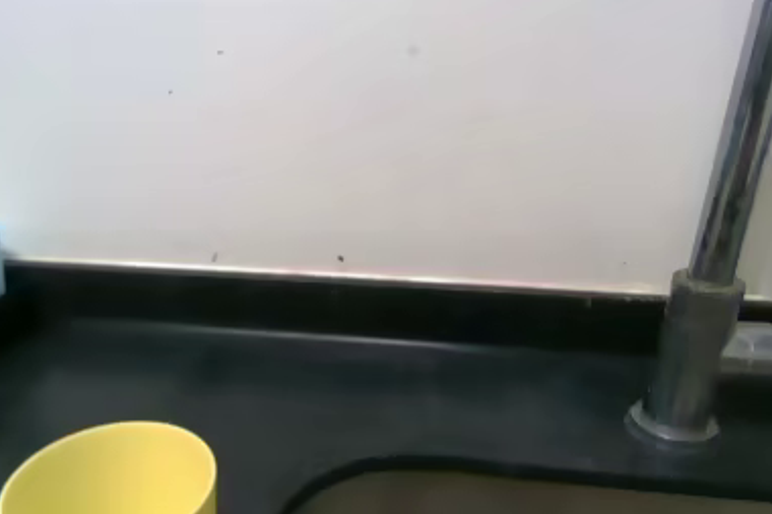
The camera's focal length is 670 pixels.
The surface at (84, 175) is 11.2 cm above the counter.
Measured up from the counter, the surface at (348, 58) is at 19.2 cm.
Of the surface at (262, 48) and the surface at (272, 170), the surface at (262, 48) is higher.
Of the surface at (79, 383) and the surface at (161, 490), the surface at (79, 383) is lower.
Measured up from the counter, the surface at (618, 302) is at 3.8 cm.
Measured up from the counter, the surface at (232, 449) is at 0.0 cm.
